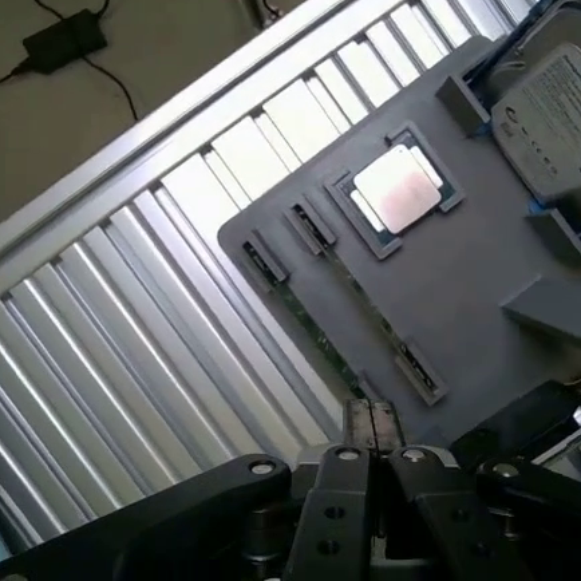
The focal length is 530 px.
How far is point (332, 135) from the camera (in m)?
0.330
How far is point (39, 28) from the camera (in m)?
1.206
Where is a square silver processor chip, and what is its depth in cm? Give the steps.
Pixel: (396, 192)
Endpoints: (364, 213), (431, 164)
Size in the image = sqrt((431 - 364)^2 + (213 - 164)^2) = 83 px
Physical size ≈ 4.9 cm
Distance from the camera = focal length * physical size / size in the image = 530 * 4.9 / 83 = 31.3 cm
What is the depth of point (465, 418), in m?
0.326
